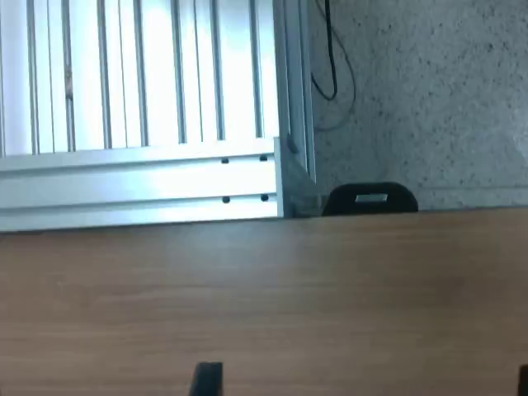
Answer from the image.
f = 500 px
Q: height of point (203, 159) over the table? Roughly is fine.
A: It's 6 cm up.
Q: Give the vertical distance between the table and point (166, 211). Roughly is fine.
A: It's 5 cm up.
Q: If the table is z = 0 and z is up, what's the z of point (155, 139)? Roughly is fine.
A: It's 6 cm up.
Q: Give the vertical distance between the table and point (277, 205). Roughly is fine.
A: Its height is 6 cm.
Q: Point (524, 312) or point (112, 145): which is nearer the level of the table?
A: Point (524, 312) is lower.
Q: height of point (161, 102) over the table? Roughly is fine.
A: Its height is 6 cm.
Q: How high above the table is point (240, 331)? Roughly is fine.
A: It's 0 cm up.
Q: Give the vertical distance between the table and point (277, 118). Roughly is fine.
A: Its height is 6 cm.
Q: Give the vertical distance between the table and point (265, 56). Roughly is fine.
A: It's 6 cm up.
